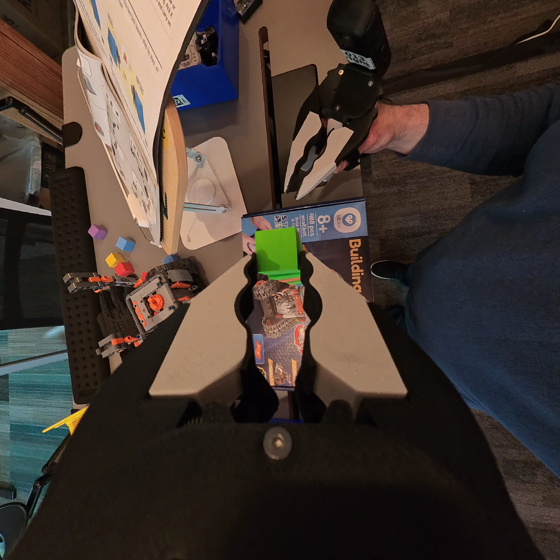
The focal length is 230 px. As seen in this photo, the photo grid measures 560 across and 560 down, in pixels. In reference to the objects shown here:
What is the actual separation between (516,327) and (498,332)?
0.019 metres

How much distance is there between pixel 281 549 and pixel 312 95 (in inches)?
15.11

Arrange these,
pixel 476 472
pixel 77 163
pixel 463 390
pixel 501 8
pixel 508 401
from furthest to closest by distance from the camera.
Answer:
pixel 501 8 → pixel 77 163 → pixel 463 390 → pixel 508 401 → pixel 476 472

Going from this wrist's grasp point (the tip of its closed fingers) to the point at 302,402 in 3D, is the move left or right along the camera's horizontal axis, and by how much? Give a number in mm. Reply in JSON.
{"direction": "right", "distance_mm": 39}

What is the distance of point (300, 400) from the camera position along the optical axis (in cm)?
41.4

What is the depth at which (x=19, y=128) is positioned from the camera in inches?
77.09

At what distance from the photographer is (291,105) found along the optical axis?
48.8 cm

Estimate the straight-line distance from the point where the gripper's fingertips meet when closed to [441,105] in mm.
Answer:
374

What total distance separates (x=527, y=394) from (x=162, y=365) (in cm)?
31.3

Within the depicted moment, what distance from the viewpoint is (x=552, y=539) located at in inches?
46.78

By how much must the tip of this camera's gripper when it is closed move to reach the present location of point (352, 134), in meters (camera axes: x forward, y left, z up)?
(0.133, -0.088, 0.160)

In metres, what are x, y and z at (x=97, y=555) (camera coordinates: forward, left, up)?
(0.036, 0.028, -0.043)

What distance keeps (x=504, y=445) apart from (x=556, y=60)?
2064mm

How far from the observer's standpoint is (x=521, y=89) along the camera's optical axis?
1.282 metres

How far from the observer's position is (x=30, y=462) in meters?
2.113

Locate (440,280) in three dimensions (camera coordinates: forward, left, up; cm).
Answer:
(32.9, -22.4, 0.0)

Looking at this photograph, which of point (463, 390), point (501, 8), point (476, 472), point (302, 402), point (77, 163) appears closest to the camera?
point (476, 472)

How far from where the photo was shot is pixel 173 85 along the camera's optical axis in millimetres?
474

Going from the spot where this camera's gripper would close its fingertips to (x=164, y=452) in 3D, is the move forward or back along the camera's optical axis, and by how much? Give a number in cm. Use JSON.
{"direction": "back", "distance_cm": 10.4}

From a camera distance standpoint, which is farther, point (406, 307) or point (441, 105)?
point (406, 307)

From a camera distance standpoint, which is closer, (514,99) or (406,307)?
(514,99)

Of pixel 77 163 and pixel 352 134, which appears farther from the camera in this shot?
pixel 77 163

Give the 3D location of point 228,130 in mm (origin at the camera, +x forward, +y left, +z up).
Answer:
(522, 114, 333)

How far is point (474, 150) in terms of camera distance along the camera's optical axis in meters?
0.354

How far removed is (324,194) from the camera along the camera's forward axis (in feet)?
1.522

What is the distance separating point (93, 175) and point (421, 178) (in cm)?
157.0
